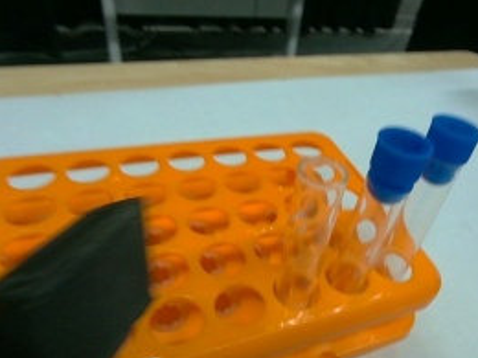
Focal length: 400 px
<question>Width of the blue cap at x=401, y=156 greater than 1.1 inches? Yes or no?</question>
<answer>No.</answer>
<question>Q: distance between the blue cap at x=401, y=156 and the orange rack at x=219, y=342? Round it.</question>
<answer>Estimated: 3 inches.</answer>
